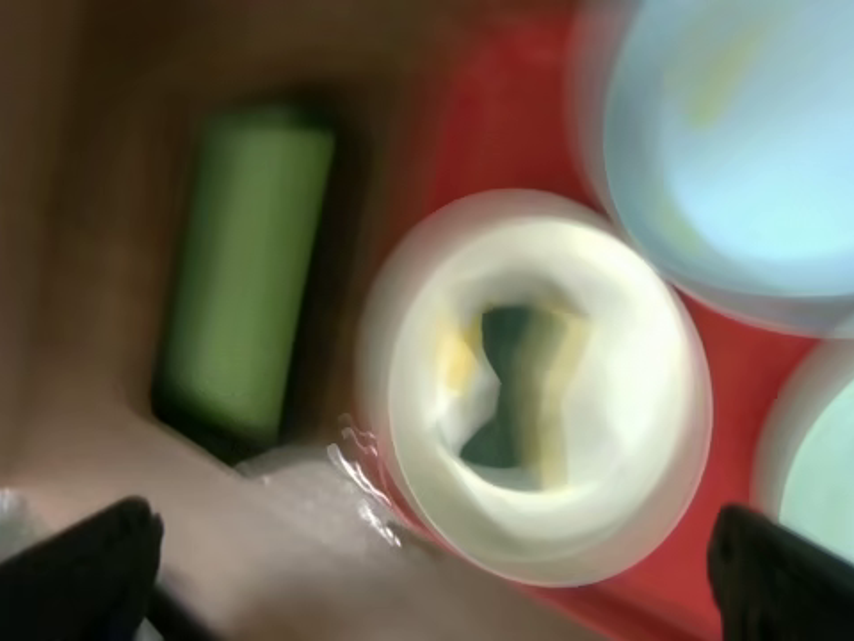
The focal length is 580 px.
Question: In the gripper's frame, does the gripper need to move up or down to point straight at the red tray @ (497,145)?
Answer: up

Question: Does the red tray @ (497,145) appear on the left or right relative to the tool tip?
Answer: right

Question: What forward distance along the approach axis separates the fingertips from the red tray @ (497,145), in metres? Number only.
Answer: 0.272

